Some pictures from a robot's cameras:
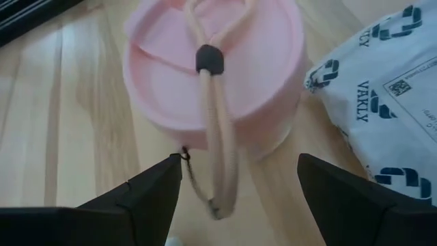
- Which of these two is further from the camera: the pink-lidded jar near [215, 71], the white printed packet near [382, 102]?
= white printed packet
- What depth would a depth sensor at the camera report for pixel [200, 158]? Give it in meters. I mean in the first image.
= 0.178
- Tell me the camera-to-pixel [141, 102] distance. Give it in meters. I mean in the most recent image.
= 0.102
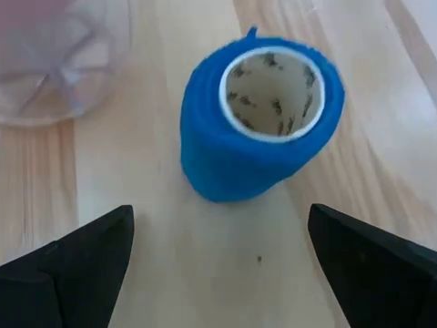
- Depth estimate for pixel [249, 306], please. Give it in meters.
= 0.115
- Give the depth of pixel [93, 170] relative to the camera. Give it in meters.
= 0.123
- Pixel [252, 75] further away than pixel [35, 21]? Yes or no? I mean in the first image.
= no
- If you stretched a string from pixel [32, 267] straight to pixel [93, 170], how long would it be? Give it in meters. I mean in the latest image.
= 0.070
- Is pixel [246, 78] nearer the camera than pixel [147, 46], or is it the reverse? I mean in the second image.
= pixel [246, 78]
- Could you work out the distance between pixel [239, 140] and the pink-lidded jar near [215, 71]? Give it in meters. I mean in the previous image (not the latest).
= 0.032
